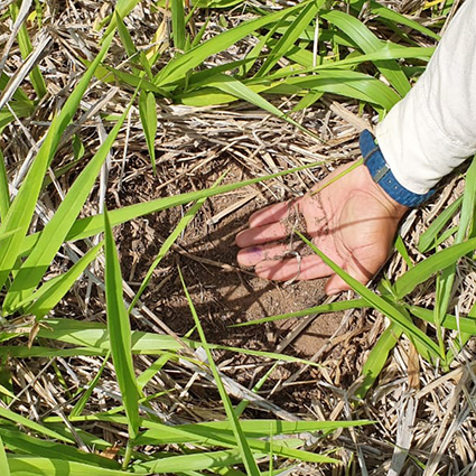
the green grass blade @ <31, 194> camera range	63.1 centimeters
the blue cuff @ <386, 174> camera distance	80.7 centimeters
